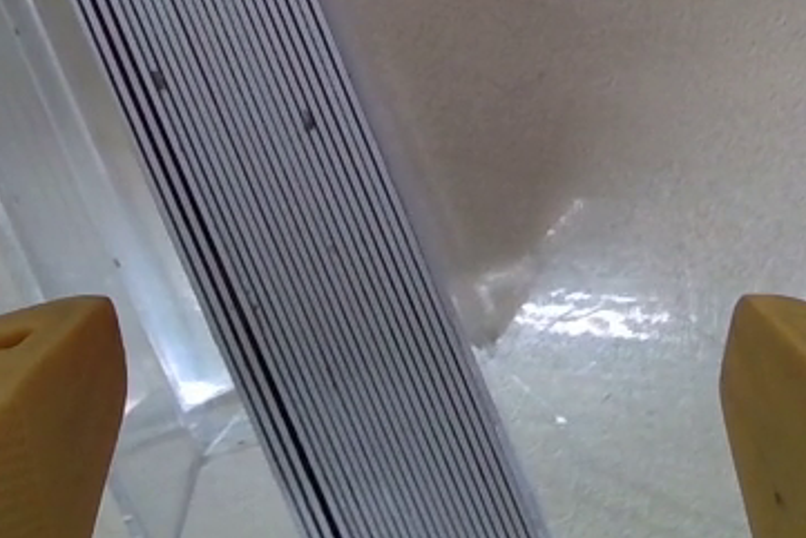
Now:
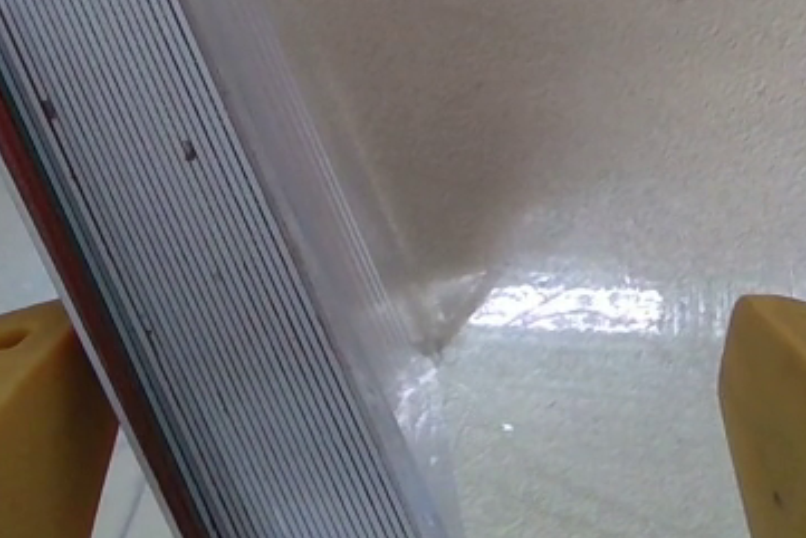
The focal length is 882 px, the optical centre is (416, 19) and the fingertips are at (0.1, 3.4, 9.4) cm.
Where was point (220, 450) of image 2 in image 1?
[326, 426]
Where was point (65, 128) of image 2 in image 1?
[175, 99]
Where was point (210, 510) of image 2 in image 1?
[317, 486]
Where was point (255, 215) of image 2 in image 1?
[376, 187]
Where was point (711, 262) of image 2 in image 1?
[772, 254]
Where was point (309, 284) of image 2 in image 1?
[427, 257]
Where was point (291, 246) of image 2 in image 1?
[410, 219]
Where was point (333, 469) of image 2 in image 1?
[444, 444]
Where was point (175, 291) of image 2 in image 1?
[286, 264]
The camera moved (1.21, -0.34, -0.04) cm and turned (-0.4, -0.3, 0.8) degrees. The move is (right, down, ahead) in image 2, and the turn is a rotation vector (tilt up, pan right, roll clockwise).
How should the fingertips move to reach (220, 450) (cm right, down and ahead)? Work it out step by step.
Same point in image 1: (326, 426)
Lens distortion: small
Corrected for the turn = (326, 426) rotated by (0.4, 0.3, -0.8) degrees = (337, 420)
Shift in x = 337 − 220 = 117 px
Pixels from centre = 337 − 416 = -79 px
Depth = (focal length × move right − pixels from centre × move ahead) / shift = (882 × 1.21 − (-79) × (-0.04)) / 117 = (1067.22 − 3.16) / 117 = 1064.06 / 117 = 9.1 cm
Right of the camera = (x − centre x) × depth / focal length = (220 − 416) × 9.1 / 882 = -2.0 cm
Down from the camera = (y − centre y) × depth / focal length = (450 − 19) × 9.1 / 882 = 4.4 cm
Offset = (right, down, depth) − fingertips = (-2.0, 4.4, 9.1) − (0.1, 3.4, 9.4) = (-2.1, 1.0, -0.3) cm
Would the fingertips close on that exact spot? maybe
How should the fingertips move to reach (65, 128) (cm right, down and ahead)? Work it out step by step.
Same point in image 1: (175, 99)
Lens distortion: small
Corrected for the turn = (175, 99) rotated by (0.4, 0.3, -0.8) degrees = (181, 96)
Shift in x = 181 − 65 = 116 px
Pixels from centre = 181 − 416 = -235 px
Depth = (focal length × move right − pixels from centre × move ahead) / shift = (882 × 1.21 − (-235) × (-0.04)) / 116 = (1067.22 − 9.4) / 116 = 1057.82 / 116 = 9.1 cm
Right of the camera = (x − centre x) × depth / focal length = (65 − 416) × 9.1 / 882 = -3.6 cm
Down from the camera = (y − centre y) × depth / focal length = (128 − 19) × 9.1 / 882 = 1.1 cm
Offset = (right, down, depth) − fingertips = (-3.6, 1.1, 9.1) − (0.1, 3.4, 9.4) = (-3.7, -2.3, -0.3) cm
Would the fingertips close on that exact spot? no
